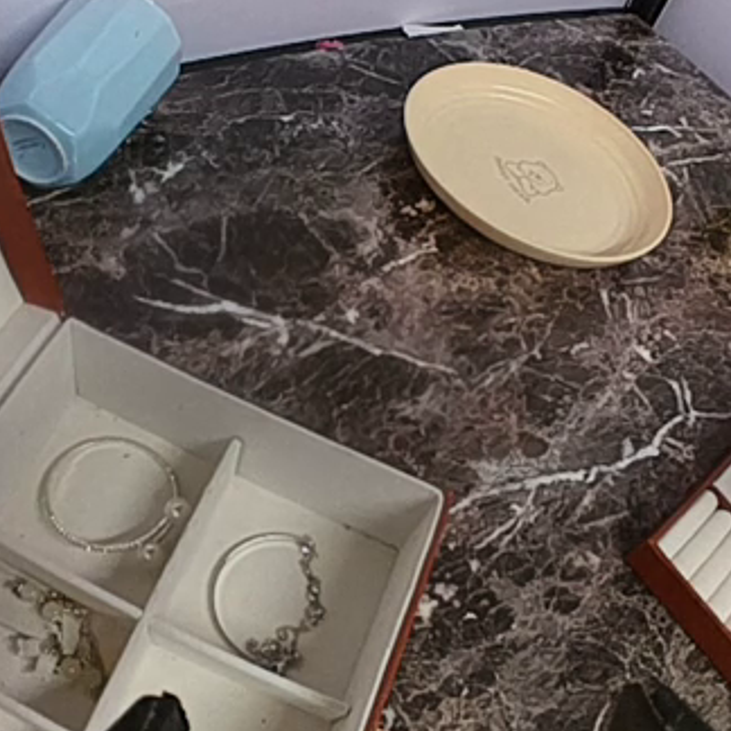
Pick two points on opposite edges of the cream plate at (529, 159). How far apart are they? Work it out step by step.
Real size ≈ 19.6 cm
Edges: (407, 102), (665, 231)
Size in the image = √((665 − 407)² + (231 − 102)²) = 288 px
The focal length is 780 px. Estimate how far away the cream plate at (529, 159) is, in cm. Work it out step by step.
Depth = focal length × real size ÷ size in the image = 780 × 19.6 ÷ 288 = 53.1 cm
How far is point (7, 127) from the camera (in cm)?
35.9
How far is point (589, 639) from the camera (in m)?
0.334
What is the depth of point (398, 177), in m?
0.495
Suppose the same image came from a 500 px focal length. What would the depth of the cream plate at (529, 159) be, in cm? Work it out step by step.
Depth = focal length × real size ÷ size in the image = 500 × 19.6 ÷ 288 = 34.0 cm
